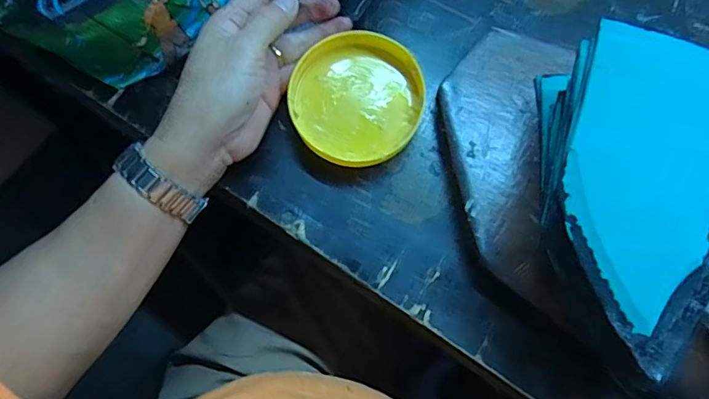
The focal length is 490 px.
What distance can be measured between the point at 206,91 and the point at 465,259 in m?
0.194

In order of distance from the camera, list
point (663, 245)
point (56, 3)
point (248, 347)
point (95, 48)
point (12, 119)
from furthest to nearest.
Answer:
1. point (12, 119)
2. point (248, 347)
3. point (95, 48)
4. point (56, 3)
5. point (663, 245)

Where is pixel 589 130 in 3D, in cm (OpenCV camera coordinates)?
(12.3, -3.6, 25.7)

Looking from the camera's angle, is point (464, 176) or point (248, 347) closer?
point (464, 176)

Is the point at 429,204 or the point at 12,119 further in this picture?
the point at 12,119

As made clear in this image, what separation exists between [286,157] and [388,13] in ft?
0.451

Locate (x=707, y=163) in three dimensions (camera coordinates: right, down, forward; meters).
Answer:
(0.182, -0.019, 0.253)

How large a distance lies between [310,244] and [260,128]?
8.4 centimetres

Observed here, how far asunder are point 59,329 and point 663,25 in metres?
0.461

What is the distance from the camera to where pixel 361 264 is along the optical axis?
325 millimetres

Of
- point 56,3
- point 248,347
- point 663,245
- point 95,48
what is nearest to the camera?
point 663,245

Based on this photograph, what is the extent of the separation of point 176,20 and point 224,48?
0.076m

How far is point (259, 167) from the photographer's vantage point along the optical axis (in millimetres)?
344

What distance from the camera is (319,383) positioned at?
36.2 centimetres

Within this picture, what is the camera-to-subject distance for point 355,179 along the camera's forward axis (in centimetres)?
34.1

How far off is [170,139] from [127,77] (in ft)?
0.374

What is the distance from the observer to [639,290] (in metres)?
0.239

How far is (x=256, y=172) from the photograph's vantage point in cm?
34.3

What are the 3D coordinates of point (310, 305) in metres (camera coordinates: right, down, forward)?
(-0.039, 0.094, 0.432)

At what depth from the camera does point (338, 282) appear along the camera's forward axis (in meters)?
0.436

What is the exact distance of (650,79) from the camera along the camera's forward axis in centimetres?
26.8

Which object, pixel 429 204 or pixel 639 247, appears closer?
pixel 639 247

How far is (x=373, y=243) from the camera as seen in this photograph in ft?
1.083
